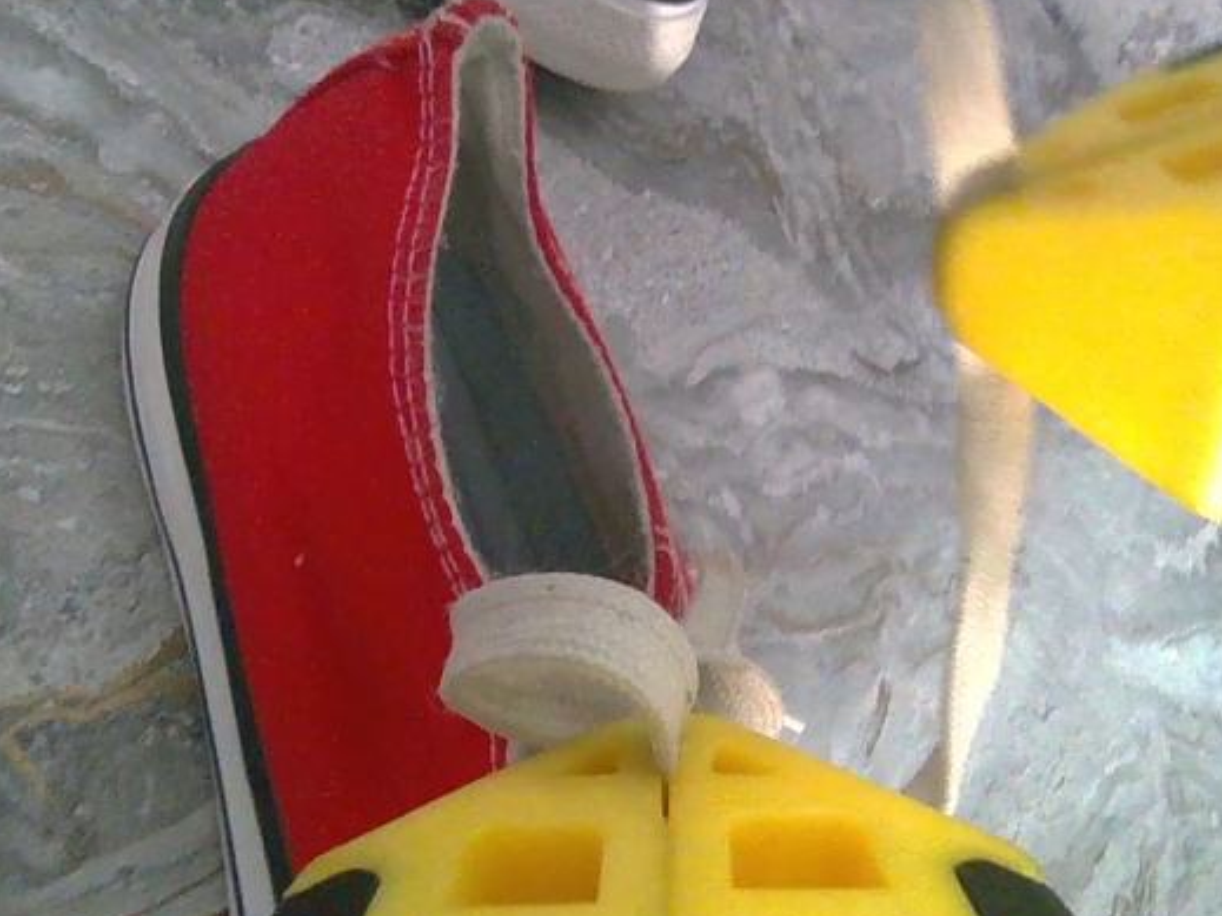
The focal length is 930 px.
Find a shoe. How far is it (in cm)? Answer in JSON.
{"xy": [377, 399], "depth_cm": 12.1}
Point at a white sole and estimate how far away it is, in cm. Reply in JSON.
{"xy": [601, 34], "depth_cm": 21.7}
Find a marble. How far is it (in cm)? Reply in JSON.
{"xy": [100, 20], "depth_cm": 17.1}
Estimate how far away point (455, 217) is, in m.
0.134
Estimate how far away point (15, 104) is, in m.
0.156
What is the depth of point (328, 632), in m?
0.122
